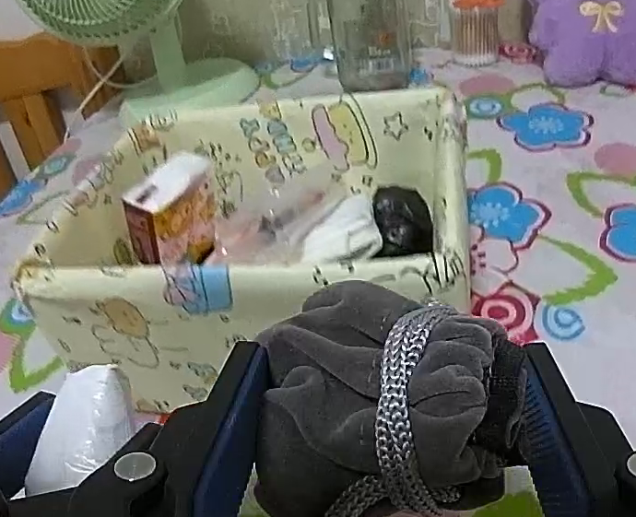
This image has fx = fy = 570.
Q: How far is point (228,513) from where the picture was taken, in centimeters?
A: 8.7 cm.
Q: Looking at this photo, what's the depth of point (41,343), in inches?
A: 13.5 in.
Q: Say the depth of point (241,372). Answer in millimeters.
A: 107 mm.
